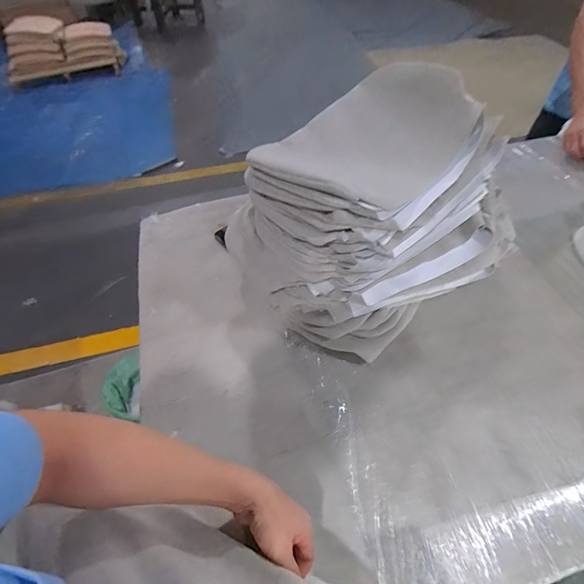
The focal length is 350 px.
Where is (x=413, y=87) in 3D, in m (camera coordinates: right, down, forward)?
(0.228, -0.383, 0.652)

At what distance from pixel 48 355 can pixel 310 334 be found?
1.428 metres

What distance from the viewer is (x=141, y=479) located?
0.374m

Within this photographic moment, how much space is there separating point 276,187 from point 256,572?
48.7cm

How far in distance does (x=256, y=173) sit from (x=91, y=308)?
175.0 cm

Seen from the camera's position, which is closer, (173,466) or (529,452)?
(173,466)

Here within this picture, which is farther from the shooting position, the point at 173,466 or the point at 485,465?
the point at 485,465

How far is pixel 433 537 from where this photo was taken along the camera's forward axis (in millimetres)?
521

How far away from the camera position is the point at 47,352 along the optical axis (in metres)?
1.561

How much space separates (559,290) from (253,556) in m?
0.819

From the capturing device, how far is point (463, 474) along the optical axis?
0.572 m

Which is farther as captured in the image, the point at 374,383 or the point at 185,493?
the point at 374,383

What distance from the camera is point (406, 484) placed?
1.857 ft

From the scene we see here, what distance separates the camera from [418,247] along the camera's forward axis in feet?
2.057

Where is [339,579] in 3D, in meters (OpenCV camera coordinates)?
(0.068, 0.408, 0.492)

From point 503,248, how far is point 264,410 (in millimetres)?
564

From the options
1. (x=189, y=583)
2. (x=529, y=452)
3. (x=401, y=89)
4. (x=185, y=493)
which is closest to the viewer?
(x=189, y=583)

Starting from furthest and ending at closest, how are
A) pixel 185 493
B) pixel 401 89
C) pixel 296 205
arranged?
pixel 401 89 > pixel 296 205 > pixel 185 493

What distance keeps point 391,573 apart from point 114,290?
5.945 feet

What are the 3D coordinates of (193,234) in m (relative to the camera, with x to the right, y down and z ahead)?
(-0.261, -0.152, 0.927)

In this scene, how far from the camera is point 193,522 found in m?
0.431

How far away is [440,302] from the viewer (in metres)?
0.769

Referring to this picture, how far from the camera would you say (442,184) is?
1.977 ft
